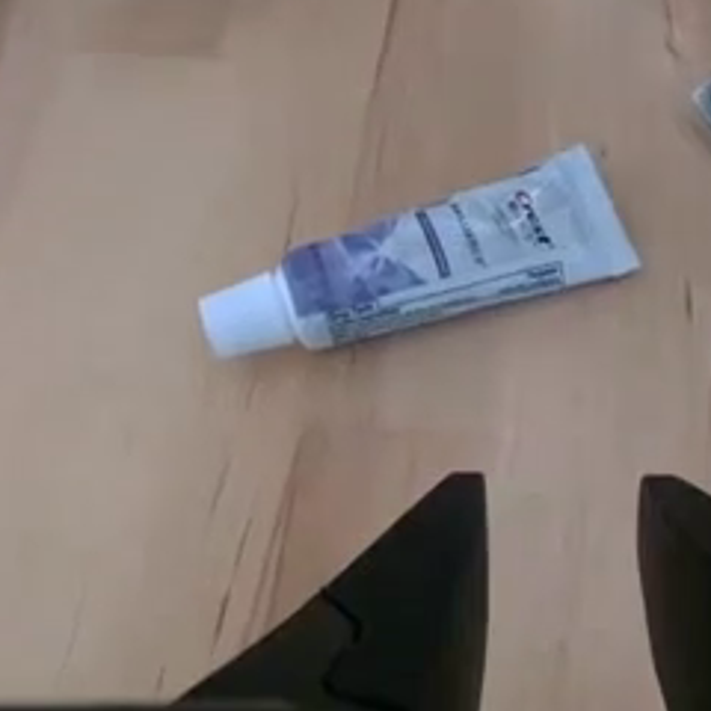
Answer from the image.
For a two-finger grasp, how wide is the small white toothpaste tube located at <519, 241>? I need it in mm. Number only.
26

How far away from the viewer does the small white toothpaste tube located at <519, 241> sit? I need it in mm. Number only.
226

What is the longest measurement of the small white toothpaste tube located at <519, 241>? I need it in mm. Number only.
100

